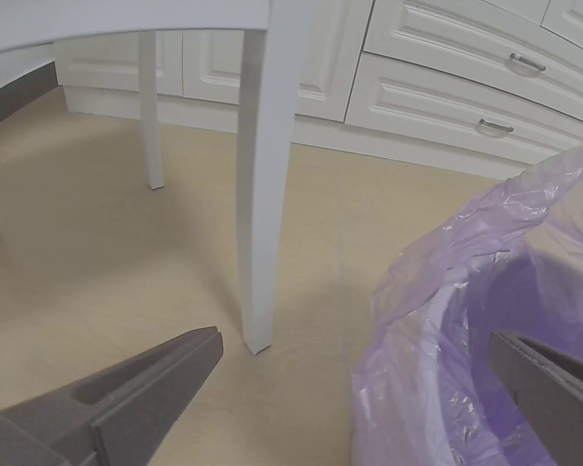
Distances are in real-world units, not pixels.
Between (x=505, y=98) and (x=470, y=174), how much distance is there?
248 millimetres

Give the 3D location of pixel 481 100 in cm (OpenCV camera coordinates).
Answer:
(45.3, -31.5, 56.8)

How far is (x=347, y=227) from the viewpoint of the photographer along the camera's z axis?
1.776 feet

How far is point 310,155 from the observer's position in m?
0.710

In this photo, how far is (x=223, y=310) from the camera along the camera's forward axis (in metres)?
0.404

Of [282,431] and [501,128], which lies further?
[501,128]

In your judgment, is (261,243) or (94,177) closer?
(261,243)

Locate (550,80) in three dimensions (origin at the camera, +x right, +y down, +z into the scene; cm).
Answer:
(63.2, -36.7, 48.6)

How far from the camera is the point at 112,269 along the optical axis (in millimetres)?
423

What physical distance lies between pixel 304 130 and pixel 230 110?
0.623 ft

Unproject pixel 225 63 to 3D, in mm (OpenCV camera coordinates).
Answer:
(-162, -372, 600)

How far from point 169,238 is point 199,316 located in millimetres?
151

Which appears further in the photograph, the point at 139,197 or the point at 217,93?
the point at 217,93

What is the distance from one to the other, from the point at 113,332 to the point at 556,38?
101.8cm

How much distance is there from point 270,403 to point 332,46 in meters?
0.637

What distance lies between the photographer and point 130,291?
40.3 centimetres

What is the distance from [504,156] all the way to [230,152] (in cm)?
73.7

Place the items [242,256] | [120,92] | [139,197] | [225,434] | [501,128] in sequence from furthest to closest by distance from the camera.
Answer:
[120,92] → [501,128] → [139,197] → [225,434] → [242,256]

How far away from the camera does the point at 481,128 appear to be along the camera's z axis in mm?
624

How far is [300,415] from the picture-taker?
1.037 ft

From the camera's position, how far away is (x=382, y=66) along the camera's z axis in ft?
1.829

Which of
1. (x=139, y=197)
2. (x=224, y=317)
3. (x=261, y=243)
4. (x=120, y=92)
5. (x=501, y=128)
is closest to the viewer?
(x=261, y=243)

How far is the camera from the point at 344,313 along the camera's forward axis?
415 millimetres
